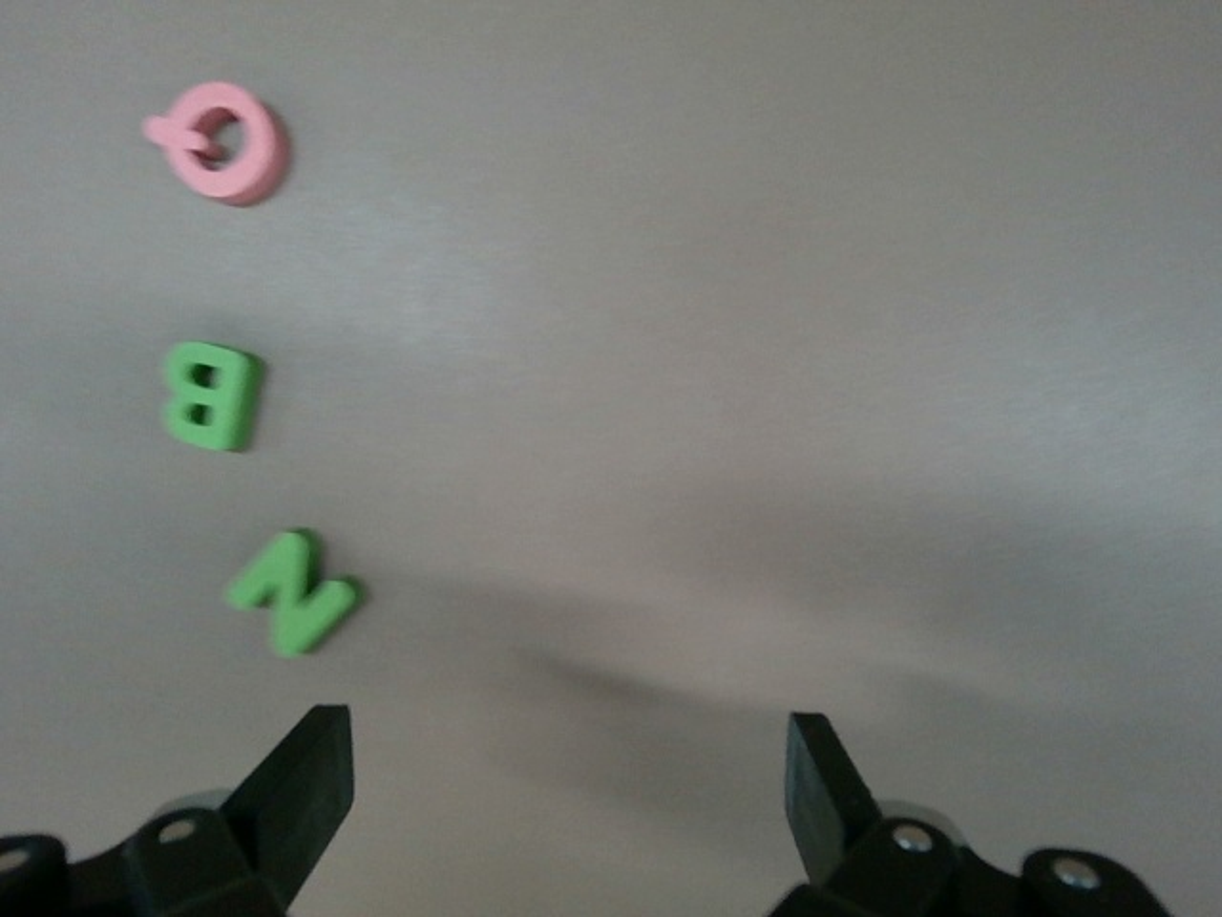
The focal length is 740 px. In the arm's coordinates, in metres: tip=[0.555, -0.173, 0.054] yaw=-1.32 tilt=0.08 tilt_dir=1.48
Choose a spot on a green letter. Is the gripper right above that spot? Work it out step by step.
Green letter: pixel (214, 381)
Where the gripper would land: (599, 658)
Offset right in the image: about -0.117 m
Offset up in the image: about 0.088 m
Image right, in the arm's axes = (cos(yaw), sin(yaw)) = (cos(-1.32), sin(-1.32)) = (0.248, -0.969)
Image up, in the arm's axes = (-sin(yaw), cos(yaw)) = (0.969, 0.248)
Move = offset right * image right + offset up * image up = -0.117 * (0.248, -0.969) + 0.088 * (0.969, 0.248) = (0.056, 0.135) m
Target = tip + move = (0.555, -0.173) + (0.056, 0.135) = (0.611, -0.038) m
Length of the move = sqrt(0.056^2 + 0.135^2) = 0.146 m
Lined up (within 0.02 m)? 0.146 >= 0.02, so no
